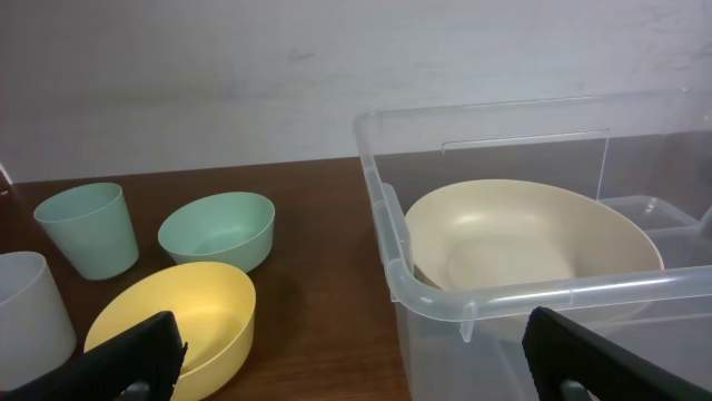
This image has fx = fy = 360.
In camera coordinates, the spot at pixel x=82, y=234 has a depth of 342 mm.
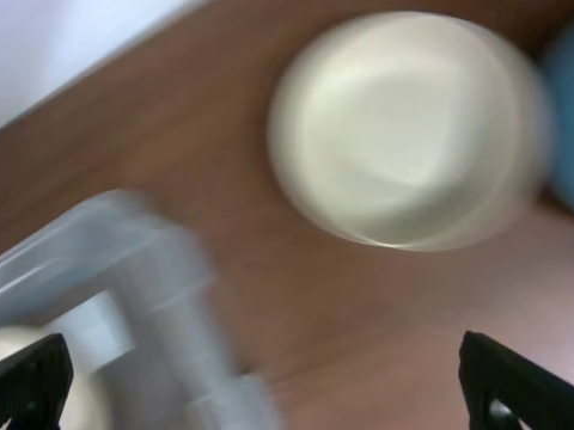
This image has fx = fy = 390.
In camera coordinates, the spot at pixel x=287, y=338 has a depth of 386 mm.
